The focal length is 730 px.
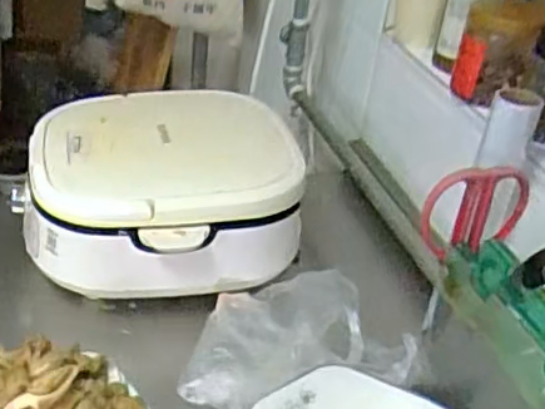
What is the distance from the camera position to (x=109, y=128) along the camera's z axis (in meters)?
0.85

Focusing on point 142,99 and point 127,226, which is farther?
point 142,99

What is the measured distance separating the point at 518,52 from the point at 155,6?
72.5 centimetres

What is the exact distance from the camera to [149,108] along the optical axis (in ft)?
2.99

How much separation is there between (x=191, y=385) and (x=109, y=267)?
0.16 metres

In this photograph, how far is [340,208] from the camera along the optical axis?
1147 millimetres

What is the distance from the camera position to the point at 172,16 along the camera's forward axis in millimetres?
1363

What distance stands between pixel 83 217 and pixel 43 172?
7.4cm

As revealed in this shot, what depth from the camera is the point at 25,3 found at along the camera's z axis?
2.19 m

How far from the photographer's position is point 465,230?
0.69m

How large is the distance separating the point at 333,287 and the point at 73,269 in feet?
0.94

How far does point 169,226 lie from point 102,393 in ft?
0.62

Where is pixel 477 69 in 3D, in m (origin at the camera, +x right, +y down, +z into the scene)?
(0.219, -0.147, 0.839)

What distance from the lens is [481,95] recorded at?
33.13 inches

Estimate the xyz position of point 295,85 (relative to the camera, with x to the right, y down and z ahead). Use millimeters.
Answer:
(32, -182, 1138)

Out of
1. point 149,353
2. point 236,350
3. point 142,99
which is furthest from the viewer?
point 142,99

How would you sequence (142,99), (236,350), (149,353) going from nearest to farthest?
(236,350) < (149,353) < (142,99)

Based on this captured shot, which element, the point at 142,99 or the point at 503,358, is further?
the point at 142,99

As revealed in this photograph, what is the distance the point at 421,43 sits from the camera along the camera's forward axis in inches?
41.55

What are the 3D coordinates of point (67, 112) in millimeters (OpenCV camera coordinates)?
(-259, -116, 892)

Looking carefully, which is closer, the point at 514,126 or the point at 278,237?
the point at 514,126

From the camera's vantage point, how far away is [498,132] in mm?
749

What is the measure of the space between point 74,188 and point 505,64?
0.48 m
